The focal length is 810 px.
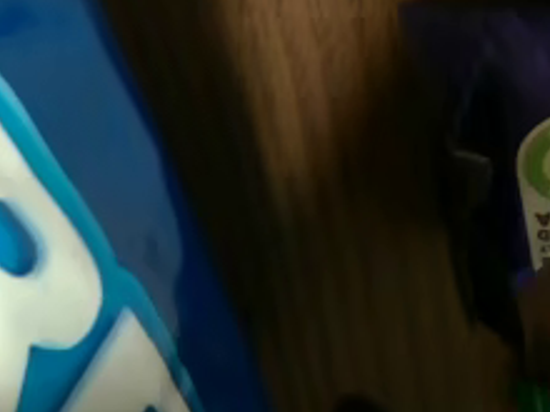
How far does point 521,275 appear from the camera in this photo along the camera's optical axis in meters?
0.097

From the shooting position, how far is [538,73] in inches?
3.41

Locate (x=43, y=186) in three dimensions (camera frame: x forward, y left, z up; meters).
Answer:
(0.059, 0.017, 0.001)

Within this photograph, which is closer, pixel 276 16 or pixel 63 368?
pixel 63 368

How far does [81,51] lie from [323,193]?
0.046 metres

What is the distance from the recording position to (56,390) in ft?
0.205

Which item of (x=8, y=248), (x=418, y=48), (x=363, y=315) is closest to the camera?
(x=8, y=248)

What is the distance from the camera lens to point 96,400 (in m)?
0.065

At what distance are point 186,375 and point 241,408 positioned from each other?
0.035ft

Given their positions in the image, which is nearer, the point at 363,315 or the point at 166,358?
the point at 166,358

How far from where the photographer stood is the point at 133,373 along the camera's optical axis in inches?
2.64

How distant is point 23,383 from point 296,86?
0.165 feet

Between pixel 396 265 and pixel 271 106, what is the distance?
1.13 inches

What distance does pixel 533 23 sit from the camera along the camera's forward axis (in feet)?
0.289

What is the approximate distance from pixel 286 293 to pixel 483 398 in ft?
0.117

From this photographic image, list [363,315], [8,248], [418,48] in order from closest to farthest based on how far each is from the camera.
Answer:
[8,248]
[418,48]
[363,315]

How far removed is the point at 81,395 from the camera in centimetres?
6.4

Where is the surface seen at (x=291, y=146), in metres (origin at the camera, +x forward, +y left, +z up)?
(0.100, -0.002, 0.007)

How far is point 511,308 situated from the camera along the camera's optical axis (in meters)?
0.099

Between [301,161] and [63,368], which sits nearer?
[63,368]

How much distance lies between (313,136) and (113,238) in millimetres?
41

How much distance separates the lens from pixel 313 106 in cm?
9.9

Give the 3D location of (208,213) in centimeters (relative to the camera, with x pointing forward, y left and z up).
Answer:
(10.0, 0.8, -0.1)
